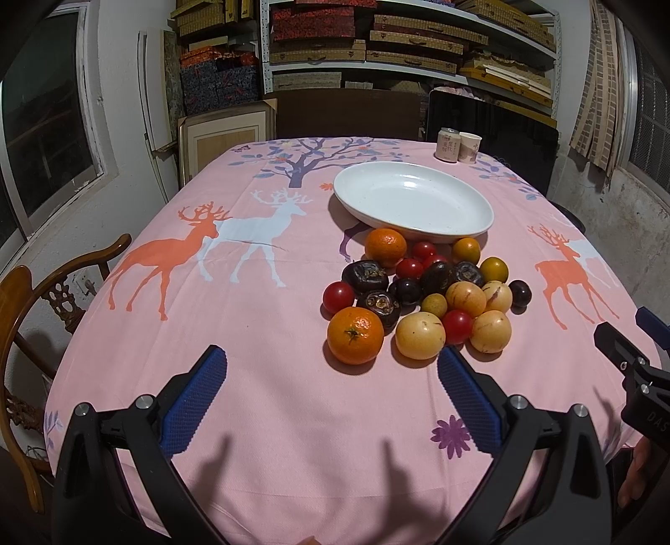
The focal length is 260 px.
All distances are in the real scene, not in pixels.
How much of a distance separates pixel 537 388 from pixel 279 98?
1.600 metres

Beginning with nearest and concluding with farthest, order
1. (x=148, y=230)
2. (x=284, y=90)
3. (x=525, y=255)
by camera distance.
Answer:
(x=525, y=255), (x=148, y=230), (x=284, y=90)

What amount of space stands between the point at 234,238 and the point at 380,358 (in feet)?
0.794

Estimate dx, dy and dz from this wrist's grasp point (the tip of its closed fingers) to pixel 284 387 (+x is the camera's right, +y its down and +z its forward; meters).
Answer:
(-0.036, 0.052, 0.055)

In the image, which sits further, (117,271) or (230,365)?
(117,271)

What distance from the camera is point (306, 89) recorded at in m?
1.172

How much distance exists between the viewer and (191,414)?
7.1 centimetres

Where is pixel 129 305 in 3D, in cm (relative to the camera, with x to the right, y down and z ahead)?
(-22.8, 3.3, 22.5)

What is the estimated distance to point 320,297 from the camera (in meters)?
0.257

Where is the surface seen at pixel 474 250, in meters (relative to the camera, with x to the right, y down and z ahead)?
(0.170, -0.031, 0.271)

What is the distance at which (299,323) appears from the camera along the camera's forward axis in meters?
0.233

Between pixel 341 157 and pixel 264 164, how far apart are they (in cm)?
18.8

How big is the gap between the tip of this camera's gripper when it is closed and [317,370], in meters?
0.080

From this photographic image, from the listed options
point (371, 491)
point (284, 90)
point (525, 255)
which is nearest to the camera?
point (371, 491)

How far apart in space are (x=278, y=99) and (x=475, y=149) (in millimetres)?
1150

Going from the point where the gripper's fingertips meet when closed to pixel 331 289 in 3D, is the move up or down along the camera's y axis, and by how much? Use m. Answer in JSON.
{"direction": "up", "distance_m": 0.023}

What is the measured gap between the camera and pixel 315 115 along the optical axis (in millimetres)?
1258

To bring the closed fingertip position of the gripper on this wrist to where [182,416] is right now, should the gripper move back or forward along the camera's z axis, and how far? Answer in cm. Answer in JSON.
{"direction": "back", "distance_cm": 6.5}

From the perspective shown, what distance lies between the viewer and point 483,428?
2.42 inches

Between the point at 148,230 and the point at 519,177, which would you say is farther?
the point at 519,177

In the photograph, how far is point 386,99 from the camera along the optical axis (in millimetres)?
1182

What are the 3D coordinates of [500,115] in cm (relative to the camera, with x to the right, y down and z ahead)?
(99.5, -94.8, 104.6)

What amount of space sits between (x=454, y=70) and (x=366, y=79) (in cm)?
53.7

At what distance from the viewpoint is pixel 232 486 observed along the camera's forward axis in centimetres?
12.1

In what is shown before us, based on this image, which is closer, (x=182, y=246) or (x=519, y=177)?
(x=182, y=246)

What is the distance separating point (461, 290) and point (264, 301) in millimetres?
189

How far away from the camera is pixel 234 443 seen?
5.78 inches
